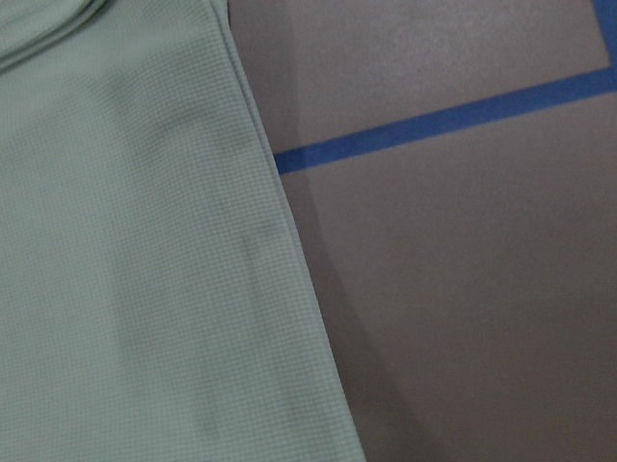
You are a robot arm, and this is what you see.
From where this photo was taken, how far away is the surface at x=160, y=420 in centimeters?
19.4 cm.
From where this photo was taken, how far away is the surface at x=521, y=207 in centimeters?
17.6 cm.
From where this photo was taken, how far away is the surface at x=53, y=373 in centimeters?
20.9 cm.
